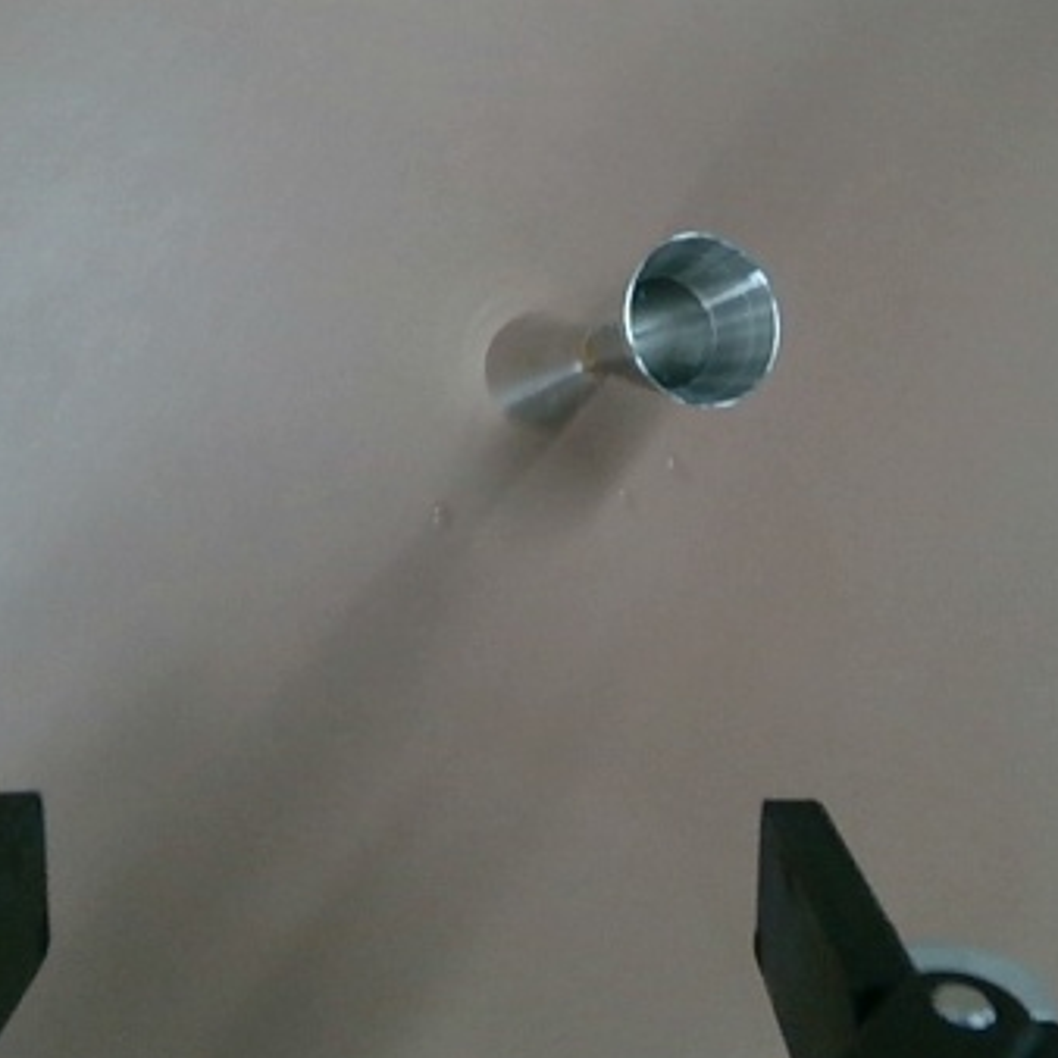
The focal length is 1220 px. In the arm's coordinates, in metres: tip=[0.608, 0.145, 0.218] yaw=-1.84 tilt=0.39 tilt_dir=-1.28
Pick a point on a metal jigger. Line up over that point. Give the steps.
Metal jigger: pixel (705, 286)
Going straight down, the gripper lands at: (213, 644)
Gap right in the image ≈ 0.130 m
Gap up in the image ≈ 0.104 m
Image right, in the arm's axes = (cos(yaw), sin(yaw)) = (cos(-1.84), sin(-1.84)) = (-0.266, -0.964)
Image up, in the arm's axes = (-sin(yaw), cos(yaw)) = (0.964, -0.266)
Move = gap right * image right + gap up * image up = 0.130 * (-0.266, -0.964) + 0.104 * (0.964, -0.266) = (0.066, -0.153) m
Goal = tip + move = (0.608, 0.145) + (0.066, -0.153) = (0.674, -0.008) m
Length of the move = sqrt(0.066^2 + (-0.153)^2) = 0.167 m
Lined up before the move (within 0.02 m)? 0.167 >= 0.02, so no
